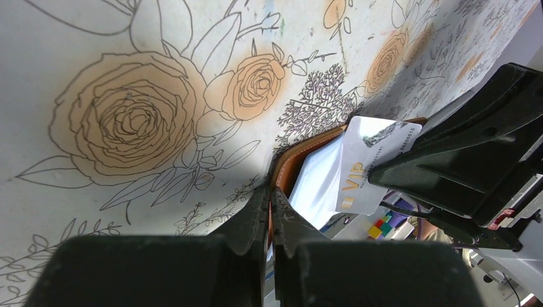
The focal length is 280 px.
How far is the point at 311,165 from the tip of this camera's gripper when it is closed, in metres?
0.028

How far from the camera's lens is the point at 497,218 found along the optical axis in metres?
0.187

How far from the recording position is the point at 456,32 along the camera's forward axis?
230 mm

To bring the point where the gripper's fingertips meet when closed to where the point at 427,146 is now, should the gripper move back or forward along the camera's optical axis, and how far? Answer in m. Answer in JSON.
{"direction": "forward", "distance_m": 0.041}

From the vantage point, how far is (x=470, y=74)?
402 mm

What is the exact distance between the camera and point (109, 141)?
0.072 meters

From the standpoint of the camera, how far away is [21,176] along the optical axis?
2.43 inches

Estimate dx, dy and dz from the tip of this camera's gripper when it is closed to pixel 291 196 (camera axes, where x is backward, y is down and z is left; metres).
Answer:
(-0.011, 0.005, -0.013)

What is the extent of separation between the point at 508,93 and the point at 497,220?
0.086 meters

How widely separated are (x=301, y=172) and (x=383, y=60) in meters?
0.082

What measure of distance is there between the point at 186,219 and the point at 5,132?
7.1 cm

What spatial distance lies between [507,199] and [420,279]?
0.666 feet

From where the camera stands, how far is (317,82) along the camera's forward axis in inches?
4.91

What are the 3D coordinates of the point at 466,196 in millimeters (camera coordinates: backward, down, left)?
(-198, 29, -141)

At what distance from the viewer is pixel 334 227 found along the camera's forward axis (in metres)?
0.344

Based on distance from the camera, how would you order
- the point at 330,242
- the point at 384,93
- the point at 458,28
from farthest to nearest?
the point at 458,28
the point at 384,93
the point at 330,242

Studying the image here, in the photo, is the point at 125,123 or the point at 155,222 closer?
the point at 125,123

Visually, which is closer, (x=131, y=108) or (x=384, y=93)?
(x=131, y=108)

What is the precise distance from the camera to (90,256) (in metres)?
0.032

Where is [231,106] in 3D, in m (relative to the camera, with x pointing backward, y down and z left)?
(-0.095, -0.017, 0.014)

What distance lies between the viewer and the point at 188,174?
10.1cm

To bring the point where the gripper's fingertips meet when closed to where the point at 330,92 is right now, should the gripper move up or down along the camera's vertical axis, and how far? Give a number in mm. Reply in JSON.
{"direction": "up", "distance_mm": 51}

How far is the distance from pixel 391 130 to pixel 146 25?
0.164 meters

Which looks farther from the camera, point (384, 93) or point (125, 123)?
point (384, 93)

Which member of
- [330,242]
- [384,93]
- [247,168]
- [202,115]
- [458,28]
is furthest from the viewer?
[458,28]

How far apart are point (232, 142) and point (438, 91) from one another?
298 mm

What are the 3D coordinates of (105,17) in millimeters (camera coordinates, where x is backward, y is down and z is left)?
(-55, -28, 34)
